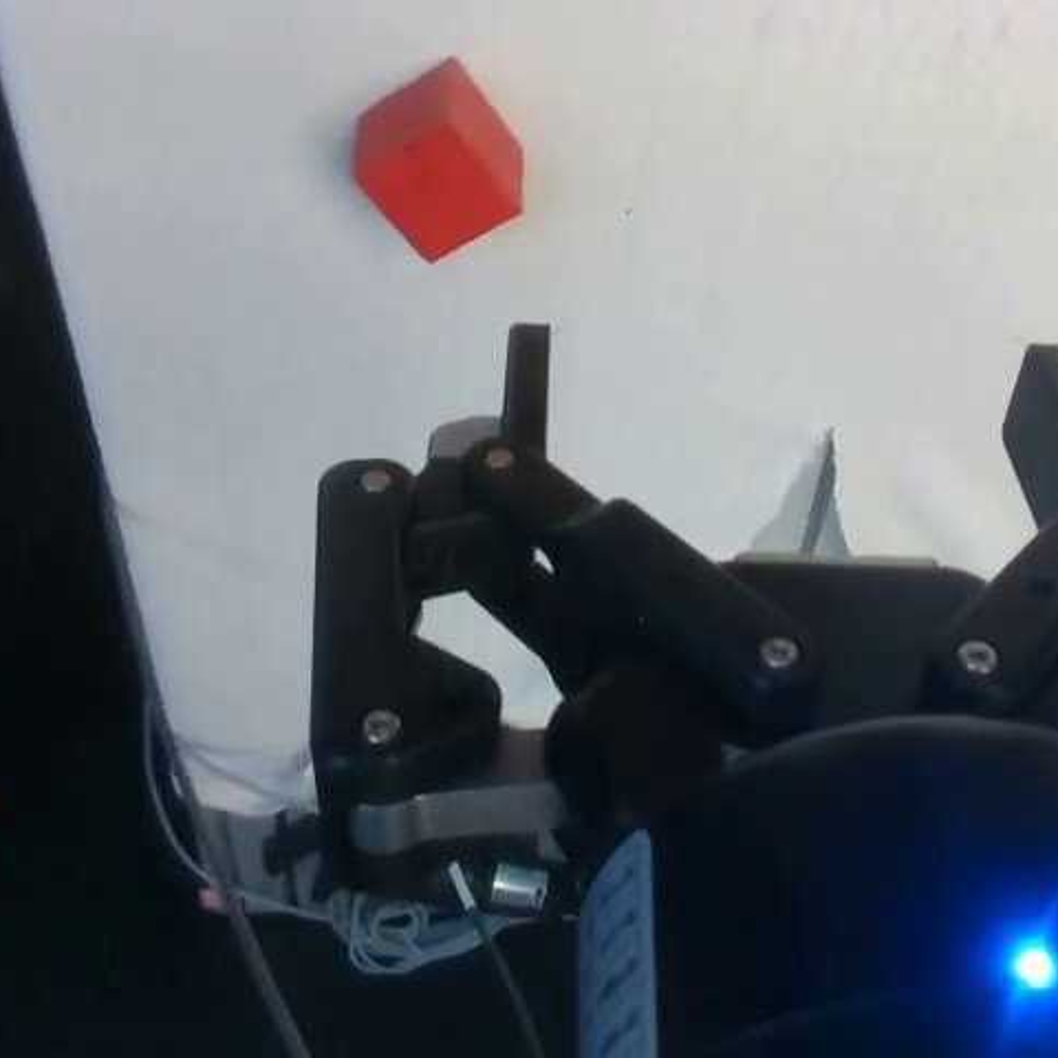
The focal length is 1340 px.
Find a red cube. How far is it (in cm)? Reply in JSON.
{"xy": [435, 164], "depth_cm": 52.2}
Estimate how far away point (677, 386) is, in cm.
67.2
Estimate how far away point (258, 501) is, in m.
0.720
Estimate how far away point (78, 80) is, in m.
0.547
